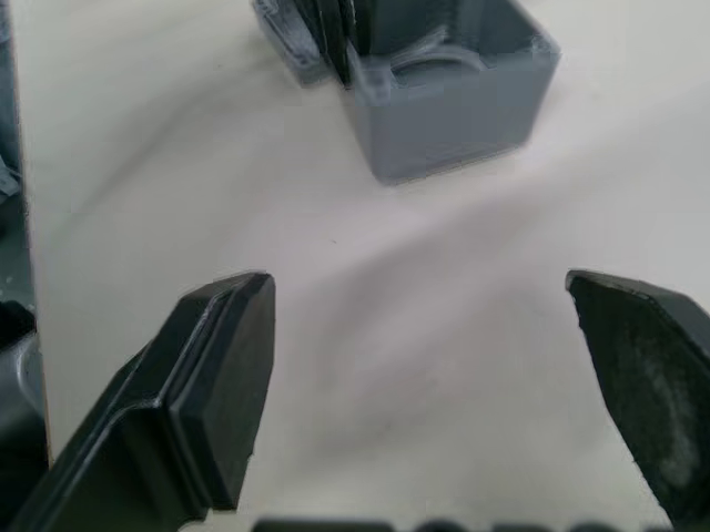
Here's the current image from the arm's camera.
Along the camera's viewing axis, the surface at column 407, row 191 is 177 millimetres out.
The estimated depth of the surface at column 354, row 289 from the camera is 156 millimetres.
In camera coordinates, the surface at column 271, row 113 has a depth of 209 millimetres.
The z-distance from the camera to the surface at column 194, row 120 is 213 millimetres.
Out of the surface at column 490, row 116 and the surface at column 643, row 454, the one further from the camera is the surface at column 490, row 116.
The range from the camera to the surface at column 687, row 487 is 64 millimetres.
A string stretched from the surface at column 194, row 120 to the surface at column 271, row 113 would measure 38 millimetres.
